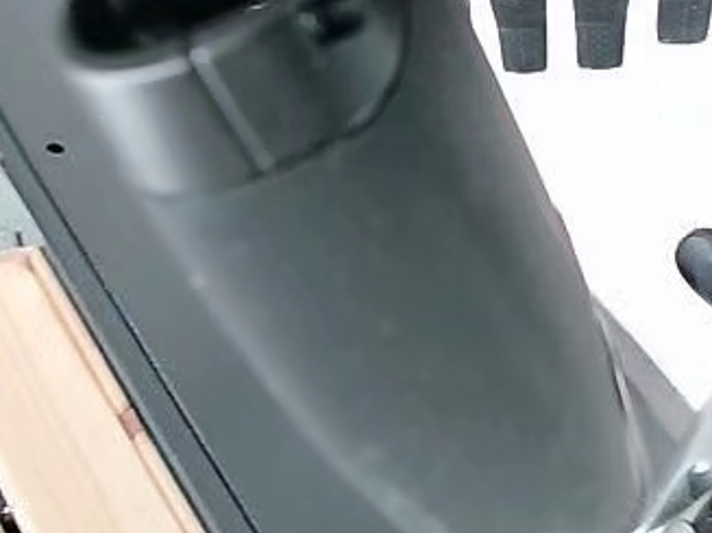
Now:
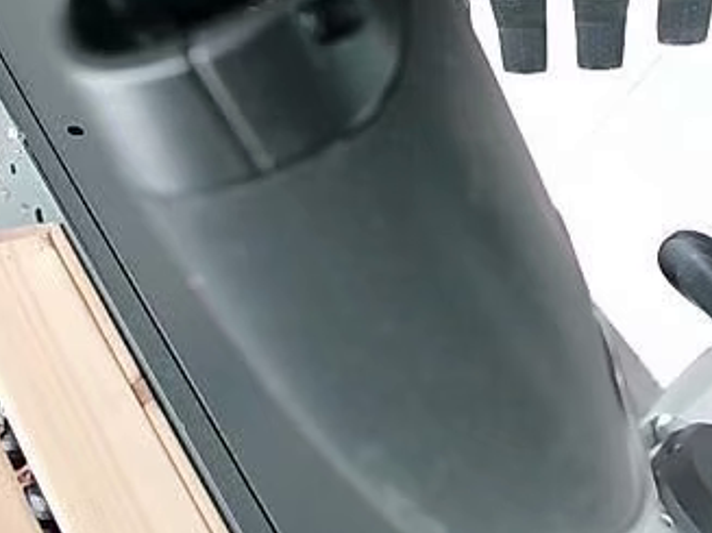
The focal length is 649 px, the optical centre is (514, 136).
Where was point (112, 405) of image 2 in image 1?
[97, 437]
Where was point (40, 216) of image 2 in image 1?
[20, 239]
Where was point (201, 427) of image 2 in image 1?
[195, 458]
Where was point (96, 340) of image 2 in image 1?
[80, 369]
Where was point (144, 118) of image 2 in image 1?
on the gripper
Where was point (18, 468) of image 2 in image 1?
out of view
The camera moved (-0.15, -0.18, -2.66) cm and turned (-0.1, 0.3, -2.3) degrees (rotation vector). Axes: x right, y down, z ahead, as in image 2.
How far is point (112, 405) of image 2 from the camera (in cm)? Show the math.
Match in image 1: (97, 437)
Lens distortion: small
Corrected for the turn = (97, 437) rotated by (0.1, -0.3, 2.3) degrees = (81, 420)
Disparity in x = 81 − 112 = -31 px
Pixels from centre = 81 − 514 = -433 px
Depth = (focal length × move right − pixels from centre × move ahead) ÷ disparity = (649 × (-0.15) − (-433) × (-2.66)) ÷ (-31) = (-97.35 − 1151.78) ÷ (-31) = -1249.13 ÷ (-31) = 40.3 cm
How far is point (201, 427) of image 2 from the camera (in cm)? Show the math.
Match in image 1: (195, 458)
Lens distortion: small
Corrected for the turn = (195, 458) rotated by (0.1, -0.3, 2.3) degrees = (178, 444)
Disparity in x = 178 − 201 = -23 px
Pixels from centre = 178 − 514 = -336 px
Depth = (focal length × move right − pixels from centre × move ahead) ÷ disparity = (649 × (-0.15) − (-336) × (-2.66)) ÷ (-23) = (-97.35 − 893.76) ÷ (-23) = -991.11 ÷ (-23) = 43.1 cm
